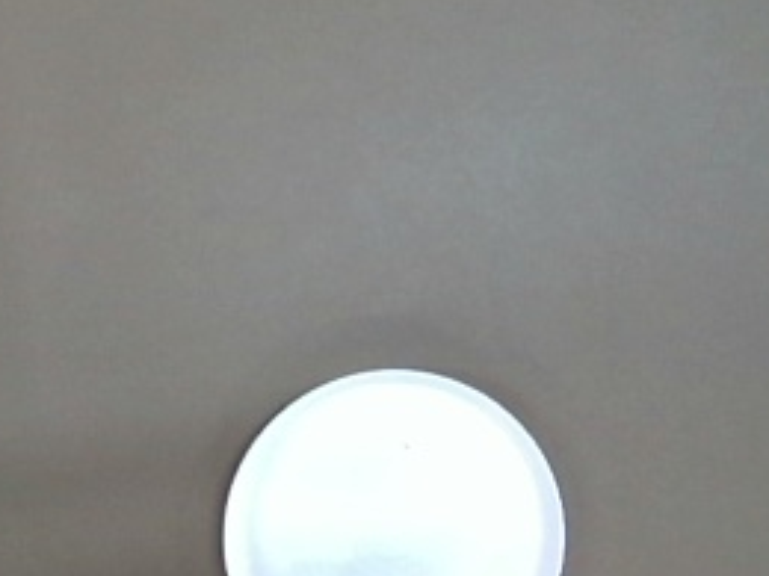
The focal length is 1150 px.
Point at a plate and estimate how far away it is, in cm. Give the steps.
Pixel: (394, 491)
Endpoints: (226, 537), (563, 537)
Size in the image = 563 - 226 = 337 px
True size: about 18.4 cm
Depth = focal length * true size / size in the image = 1150 * 18.4 / 337 = 62.8 cm
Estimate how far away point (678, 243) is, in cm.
62.2
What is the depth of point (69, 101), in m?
0.629
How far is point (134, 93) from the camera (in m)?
0.628
